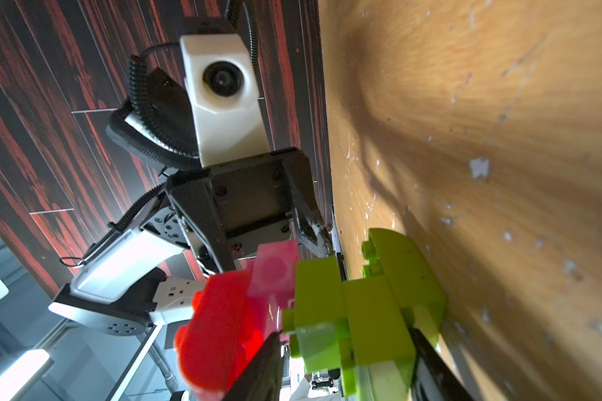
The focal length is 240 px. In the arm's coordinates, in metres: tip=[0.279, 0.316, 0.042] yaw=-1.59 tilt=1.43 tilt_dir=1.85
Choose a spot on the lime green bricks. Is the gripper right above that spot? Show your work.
Lime green bricks: pixel (347, 313)
Where the gripper would land: (433, 328)
Error right in the image ≈ -0.001 m
Error up in the image ≈ 0.022 m
Image right, in the arm's axes = (cos(yaw), sin(yaw)) = (cos(-1.59), sin(-1.59)) = (-0.019, -1.000)
Image up, in the arm's axes = (-sin(yaw), cos(yaw)) = (1.000, -0.019)
Move = error right * image right + error up * image up = -0.001 * (-0.019, -1.000) + 0.022 * (1.000, -0.019) = (0.022, 0.001) m
Target = tip + move = (0.279, 0.316) + (0.022, 0.001) = (0.301, 0.317) m
Length of the move = sqrt(0.022^2 + 0.001^2) = 0.022 m
Lined up (within 0.02 m)? 0.022 >= 0.02, so no
